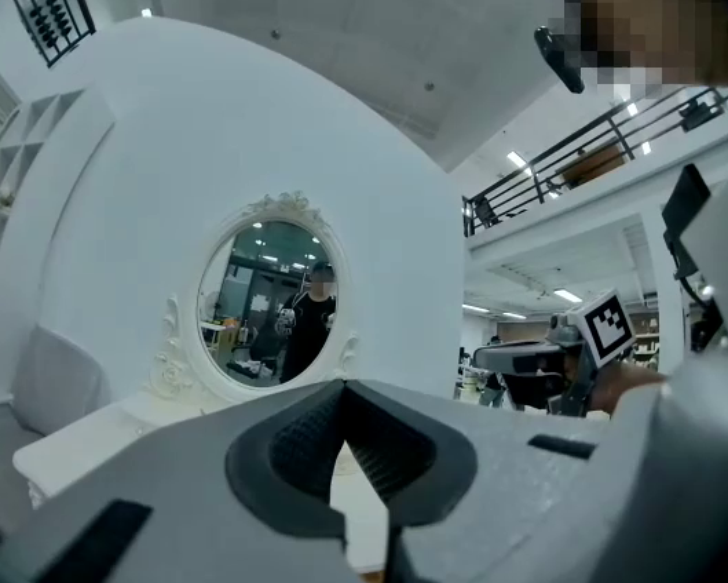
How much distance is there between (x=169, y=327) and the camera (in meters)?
0.464

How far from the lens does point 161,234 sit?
1.617 ft

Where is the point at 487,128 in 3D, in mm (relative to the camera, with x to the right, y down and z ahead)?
(2543, -3135, 3151)

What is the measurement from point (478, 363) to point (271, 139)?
0.983 metres

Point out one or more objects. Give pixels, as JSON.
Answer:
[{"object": "mirror", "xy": [270, 299]}]

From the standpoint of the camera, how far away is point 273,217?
2.073ft

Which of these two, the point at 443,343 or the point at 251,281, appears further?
the point at 443,343

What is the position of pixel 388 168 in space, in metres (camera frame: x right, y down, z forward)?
(0.126, -0.568, 0.876)

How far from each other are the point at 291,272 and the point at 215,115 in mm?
820

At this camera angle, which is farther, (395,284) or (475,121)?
(475,121)

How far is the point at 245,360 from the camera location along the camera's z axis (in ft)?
1.903

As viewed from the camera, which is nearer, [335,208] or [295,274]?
[295,274]

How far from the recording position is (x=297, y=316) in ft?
2.160

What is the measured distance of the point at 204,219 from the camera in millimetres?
556

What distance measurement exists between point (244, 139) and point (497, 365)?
1034 mm

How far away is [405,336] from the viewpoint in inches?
31.38

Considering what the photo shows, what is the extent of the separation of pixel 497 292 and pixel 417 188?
4.982 meters

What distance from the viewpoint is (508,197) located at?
309.2 centimetres
